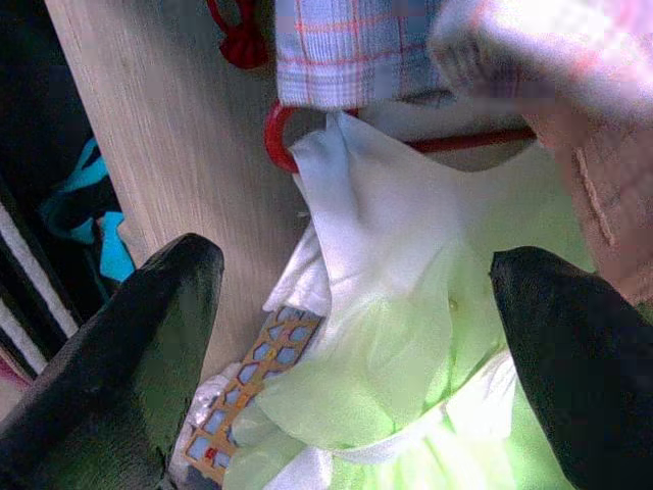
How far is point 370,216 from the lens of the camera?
0.592ft

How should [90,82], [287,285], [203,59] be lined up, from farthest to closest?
[203,59]
[90,82]
[287,285]

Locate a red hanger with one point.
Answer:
[277, 137]

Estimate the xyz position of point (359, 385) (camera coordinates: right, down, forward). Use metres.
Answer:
(0.018, 0.075, 0.218)

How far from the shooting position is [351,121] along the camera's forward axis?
0.169 metres

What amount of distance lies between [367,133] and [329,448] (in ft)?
0.572

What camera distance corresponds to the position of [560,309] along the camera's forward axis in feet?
0.238

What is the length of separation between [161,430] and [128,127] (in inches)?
14.31

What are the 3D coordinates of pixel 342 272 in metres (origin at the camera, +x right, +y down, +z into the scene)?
(0.008, 0.014, 0.192)

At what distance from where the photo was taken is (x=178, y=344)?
7.3 centimetres

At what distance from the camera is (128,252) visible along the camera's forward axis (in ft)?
1.588

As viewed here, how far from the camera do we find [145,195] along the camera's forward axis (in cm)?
41.3

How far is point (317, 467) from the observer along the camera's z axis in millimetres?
258

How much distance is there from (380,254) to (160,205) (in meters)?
0.313

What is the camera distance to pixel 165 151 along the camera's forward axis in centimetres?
41.1

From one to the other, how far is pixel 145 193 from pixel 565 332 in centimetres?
41.0

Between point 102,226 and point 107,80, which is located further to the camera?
point 102,226

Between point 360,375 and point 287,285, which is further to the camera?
point 287,285
